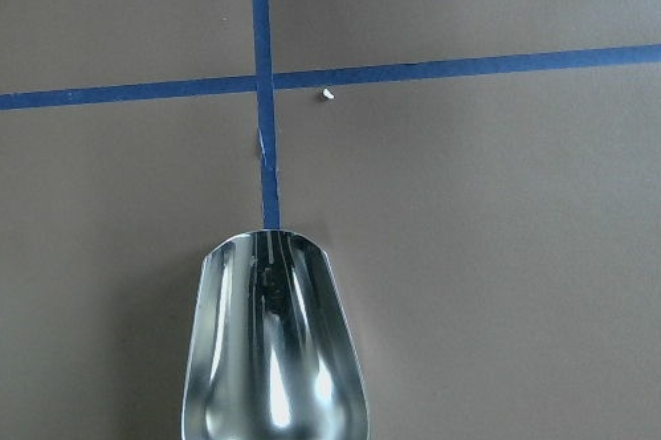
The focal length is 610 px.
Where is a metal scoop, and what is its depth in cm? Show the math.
Pixel: (272, 375)
Endpoints: (191, 342), (351, 342)
Size in pixels = 351 - 191 = 160 px
True size ~ 8.8 cm
Distance = focal length * true size / size in pixels = 610 * 8.8 / 160 = 33.5 cm
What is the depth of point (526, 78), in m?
0.359
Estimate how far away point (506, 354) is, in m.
0.346
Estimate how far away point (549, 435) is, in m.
0.340
